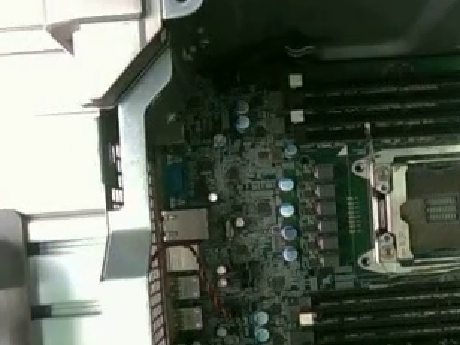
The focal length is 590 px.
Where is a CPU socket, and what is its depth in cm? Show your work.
Location: (441, 196)
Endpoints: (436, 147), (444, 271)
Size in pixels = √((444 - 436)² + (271 - 147)²) = 124 px
True size ≈ 7.3 cm
Distance = focal length · true size / size in pixels = 590 · 7.3 / 124 = 34.7 cm
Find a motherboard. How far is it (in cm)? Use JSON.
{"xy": [417, 251], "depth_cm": 34.8}
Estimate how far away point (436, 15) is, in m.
0.283
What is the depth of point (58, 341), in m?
0.368
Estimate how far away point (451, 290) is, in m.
0.349
